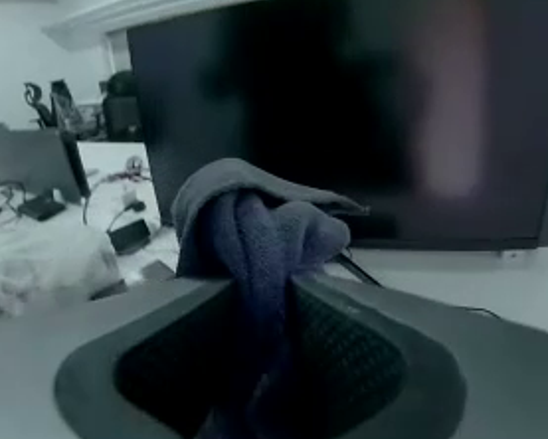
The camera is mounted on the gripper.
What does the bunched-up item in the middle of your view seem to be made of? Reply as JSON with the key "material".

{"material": "fabric"}

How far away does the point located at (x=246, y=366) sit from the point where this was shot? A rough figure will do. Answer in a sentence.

The range from the camera to the point located at (x=246, y=366) is 119 millimetres.

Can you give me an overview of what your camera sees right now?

A bluish-grey cloth hangs bunched up in front of me, between two dark, textured pads in the foreground. Behind it is a large dark screen, and to the left there is a cluttered white surface with cables, small dark items and another screen. The whole view has a cool, washed-out tint.

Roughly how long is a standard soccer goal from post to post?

About 7.3 metres

